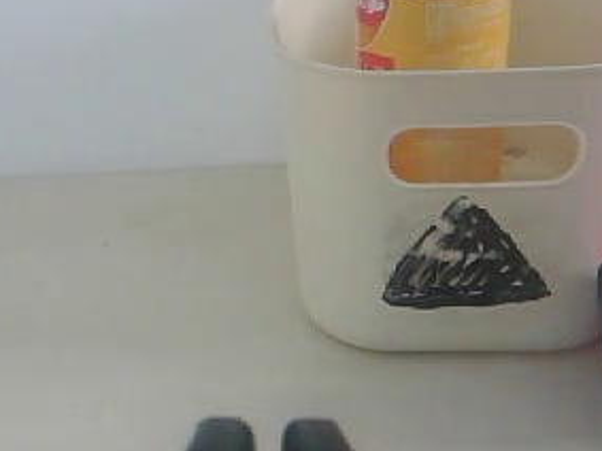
Query: What is the distance between the camera and the surface at <279, 118>? [millimetres] No need to be exact. Say it as you would aloud.
Result: Six hundred eighty-four millimetres
Query: How far away from the viewer does the surface at <277, 443> sit? [millimetres] No need to be exact. Say it as you would aloud.
Result: One hundred seven millimetres
Query: whats closer to the camera the surface at <335, 220> or the surface at <7, 239>
Result: The surface at <335, 220>
Query: depth of the surface at <547, 377>
[millimetres] No need to be exact. Say it as you would aloud.
Result: Four hundred seventy-three millimetres
Query: What distance separates the surface at <26, 335> from the camera? [millimetres] No need to be exact. Say it as you would aloud.
Result: Five hundred twenty millimetres
Query: Find the depth of the surface at <152, 96>. [millimetres] No need to be exact. Say it as you would aloud.
Result: Six hundred seventy-one millimetres
